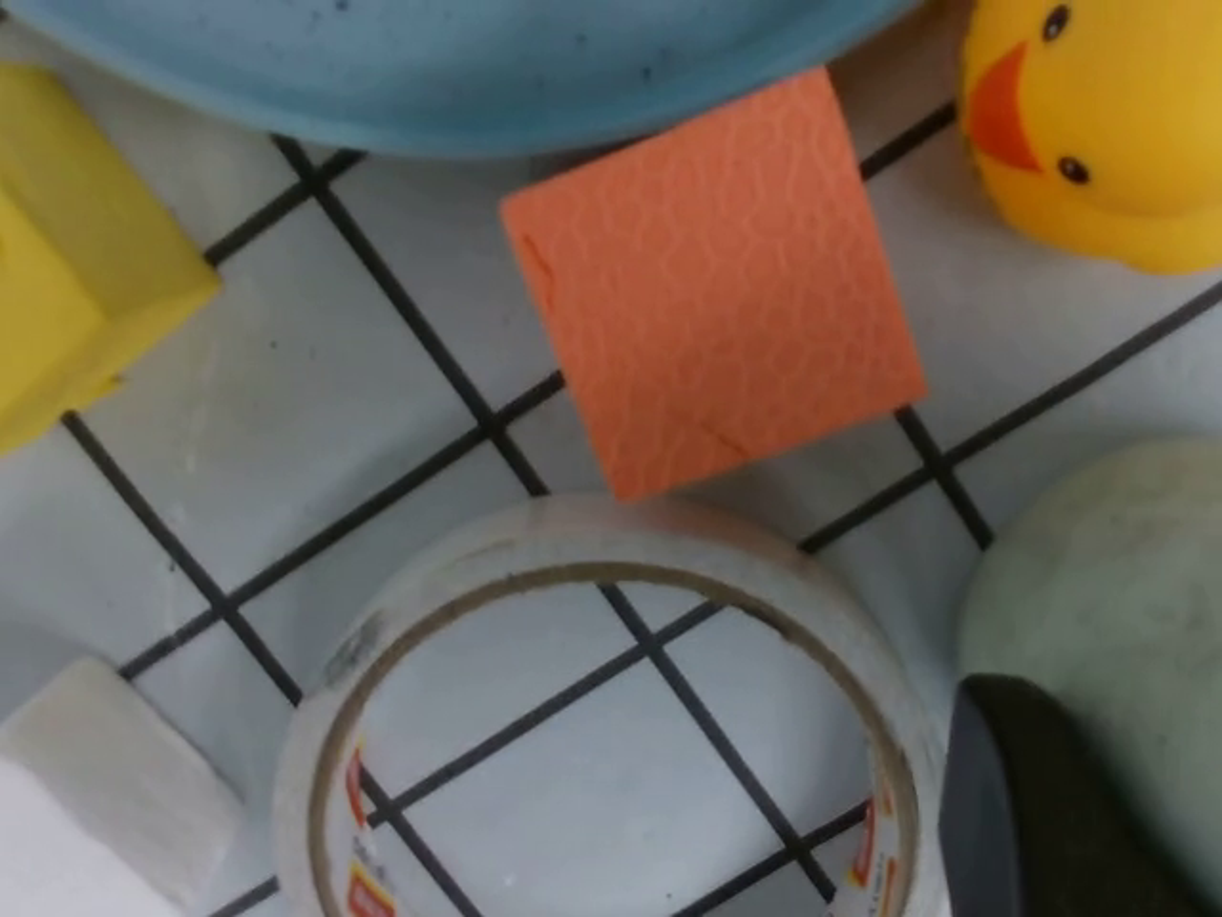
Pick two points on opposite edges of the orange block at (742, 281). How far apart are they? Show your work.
Real size ~ 4.1 cm
Edge pixels: (556, 354), (877, 230)
Apparent size = sqrt((877 - 556)**2 + (354 - 230)**2) = 344 px
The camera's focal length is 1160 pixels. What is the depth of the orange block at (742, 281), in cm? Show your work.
Depth = focal length * real size / apparent size = 1160 * 4.1 / 344 = 13.8 cm
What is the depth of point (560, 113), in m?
0.165
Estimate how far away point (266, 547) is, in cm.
19.5
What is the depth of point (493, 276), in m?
0.183
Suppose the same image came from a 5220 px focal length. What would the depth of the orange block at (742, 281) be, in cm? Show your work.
Depth = focal length * real size / apparent size = 5220 * 4.1 / 344 = 62.2 cm
